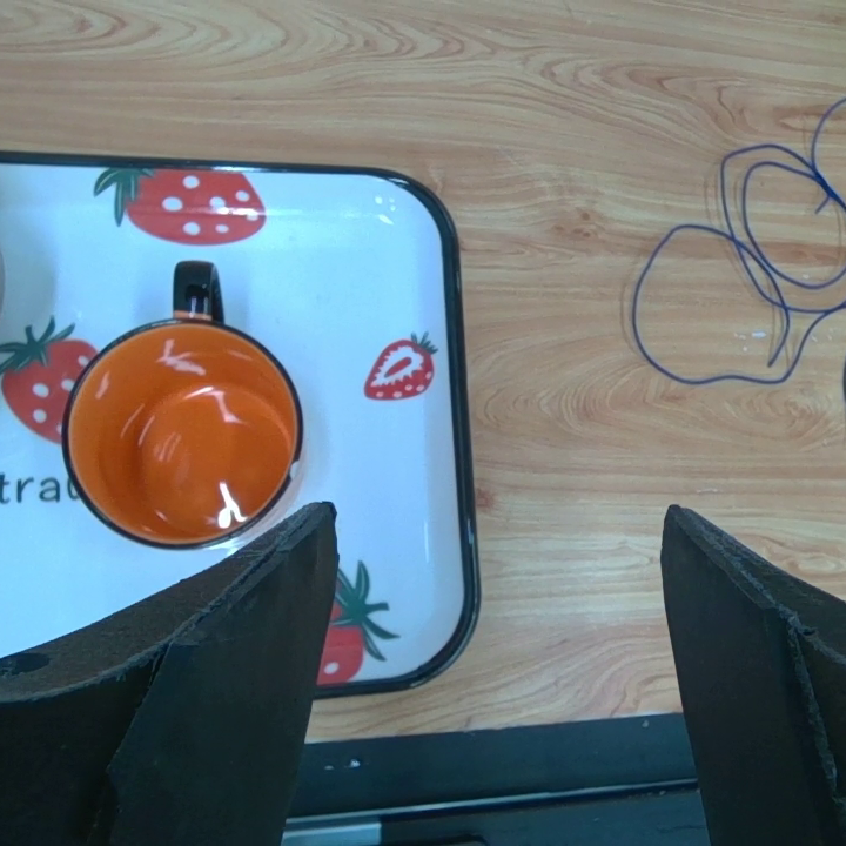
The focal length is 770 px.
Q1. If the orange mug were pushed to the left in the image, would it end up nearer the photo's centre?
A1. no

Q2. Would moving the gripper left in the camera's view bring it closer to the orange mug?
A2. yes

